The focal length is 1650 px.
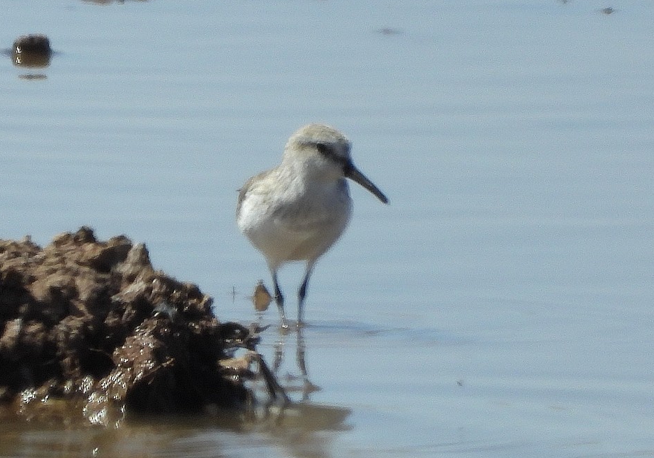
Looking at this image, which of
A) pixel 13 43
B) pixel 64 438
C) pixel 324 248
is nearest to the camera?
pixel 64 438

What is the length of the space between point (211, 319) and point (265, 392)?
36 centimetres

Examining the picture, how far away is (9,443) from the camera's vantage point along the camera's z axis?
17.8 ft

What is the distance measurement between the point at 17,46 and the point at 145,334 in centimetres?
596

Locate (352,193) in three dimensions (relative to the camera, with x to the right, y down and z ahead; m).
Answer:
(0.14, -0.20, 9.09)

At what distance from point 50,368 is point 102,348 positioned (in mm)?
201

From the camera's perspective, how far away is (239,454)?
17.7 ft

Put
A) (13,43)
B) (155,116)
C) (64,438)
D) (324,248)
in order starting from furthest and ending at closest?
(13,43), (155,116), (324,248), (64,438)

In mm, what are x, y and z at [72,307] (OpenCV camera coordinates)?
(-912, 281, 5906)

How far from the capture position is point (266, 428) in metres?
5.77

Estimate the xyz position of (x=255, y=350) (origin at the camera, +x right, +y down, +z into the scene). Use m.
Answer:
(-0.27, 0.45, 6.15)

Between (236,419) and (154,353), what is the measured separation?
0.37 metres

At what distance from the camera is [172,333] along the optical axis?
5.89 metres

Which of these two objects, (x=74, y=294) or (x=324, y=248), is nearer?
(x=74, y=294)

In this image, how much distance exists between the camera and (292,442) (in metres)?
5.59

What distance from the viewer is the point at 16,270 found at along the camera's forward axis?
19.7 feet

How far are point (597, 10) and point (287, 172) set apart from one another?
623 cm

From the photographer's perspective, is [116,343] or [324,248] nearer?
[116,343]

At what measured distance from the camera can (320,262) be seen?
8346 millimetres

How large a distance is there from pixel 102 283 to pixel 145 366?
1.32 feet

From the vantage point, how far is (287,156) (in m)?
7.96

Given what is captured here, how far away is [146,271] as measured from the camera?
6014 mm
